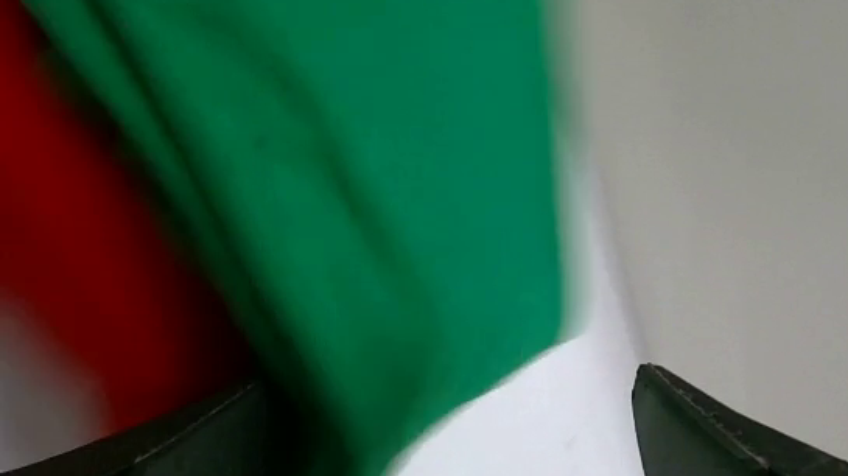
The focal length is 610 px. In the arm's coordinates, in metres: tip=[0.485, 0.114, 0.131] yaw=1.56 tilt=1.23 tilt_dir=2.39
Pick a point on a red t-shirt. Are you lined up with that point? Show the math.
Red t-shirt: pixel (94, 273)
Spot straight below the gripper: (157, 336)
Offset right in the image ≈ -0.056 m
Offset up in the image ≈ 0.026 m
Image right, in the arm's axes = (cos(yaw), sin(yaw)) = (cos(1.56), sin(1.56)) = (0.011, 1.000)
Image up, in the arm's axes = (-sin(yaw), cos(yaw)) = (-1.000, 0.011)
Move = offset right × image right + offset up × image up = -0.056 × (0.011, 1.000) + 0.026 × (-1.000, 0.011) = (-0.027, -0.056) m
Target = tip + move = (0.485, 0.114) + (-0.027, -0.056) = (0.458, 0.058) m
Distance to move = √((-0.027)² + (-0.056)²) = 0.062 m
Lined up (within 0.02 m)? 0.062 ≥ 0.02, so no
